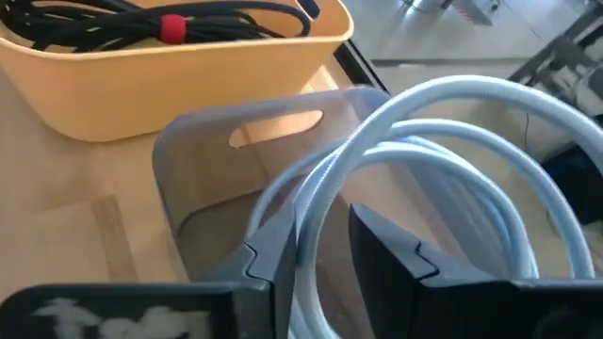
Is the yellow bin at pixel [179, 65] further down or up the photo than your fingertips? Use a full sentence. The yellow bin at pixel [179, 65] is further up in the photo.
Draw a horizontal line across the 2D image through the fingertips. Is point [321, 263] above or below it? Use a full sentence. Point [321, 263] appears below the fingertips in the 2D image.
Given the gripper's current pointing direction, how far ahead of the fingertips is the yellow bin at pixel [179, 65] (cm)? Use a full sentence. Along the gripper's pointing direction, the yellow bin at pixel [179, 65] lies ahead of the fingertips by 6.5cm.
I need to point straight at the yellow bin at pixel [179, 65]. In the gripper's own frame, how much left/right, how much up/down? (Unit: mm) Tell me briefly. Move the gripper 71mm left and 51mm up.
